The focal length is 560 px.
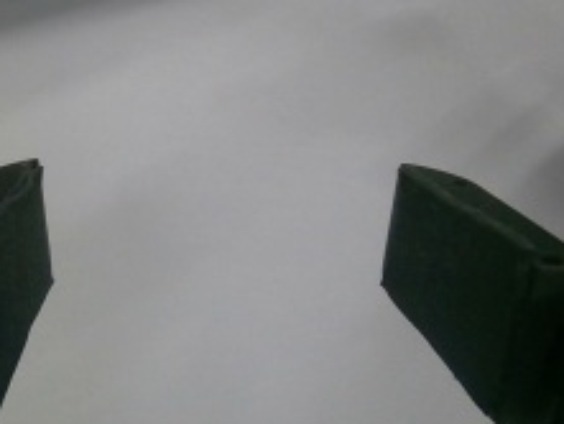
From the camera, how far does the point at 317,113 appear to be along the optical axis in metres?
0.293

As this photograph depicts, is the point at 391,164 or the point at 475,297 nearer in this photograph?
the point at 475,297

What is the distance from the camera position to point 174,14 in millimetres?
286

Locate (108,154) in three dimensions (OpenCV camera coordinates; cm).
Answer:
(-7.4, -2.5, 22.8)

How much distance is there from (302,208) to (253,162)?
1.21 inches

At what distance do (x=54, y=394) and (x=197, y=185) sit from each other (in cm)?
10.5

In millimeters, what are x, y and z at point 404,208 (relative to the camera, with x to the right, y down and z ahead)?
(22, -1, 106)

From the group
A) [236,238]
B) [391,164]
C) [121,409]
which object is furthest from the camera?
[391,164]

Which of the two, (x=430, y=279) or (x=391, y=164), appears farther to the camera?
(x=391, y=164)

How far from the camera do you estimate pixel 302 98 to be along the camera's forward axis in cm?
29.4

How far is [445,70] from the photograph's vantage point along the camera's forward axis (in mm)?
355

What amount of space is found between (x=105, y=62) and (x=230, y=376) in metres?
0.154

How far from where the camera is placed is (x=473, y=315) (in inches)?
3.51

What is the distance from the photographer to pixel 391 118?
12.37 inches

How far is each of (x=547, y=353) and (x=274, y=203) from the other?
0.176 m

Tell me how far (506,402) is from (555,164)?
0.977 feet

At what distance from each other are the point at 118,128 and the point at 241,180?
0.059m

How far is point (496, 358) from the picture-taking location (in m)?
0.084

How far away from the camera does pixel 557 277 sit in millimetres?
79

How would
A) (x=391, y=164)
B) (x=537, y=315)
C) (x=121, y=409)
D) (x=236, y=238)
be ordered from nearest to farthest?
(x=537, y=315) → (x=121, y=409) → (x=236, y=238) → (x=391, y=164)

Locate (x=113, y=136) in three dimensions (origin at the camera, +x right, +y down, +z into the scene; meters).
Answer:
(-0.073, -0.033, 0.234)

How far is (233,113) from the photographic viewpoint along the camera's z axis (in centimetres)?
26.9
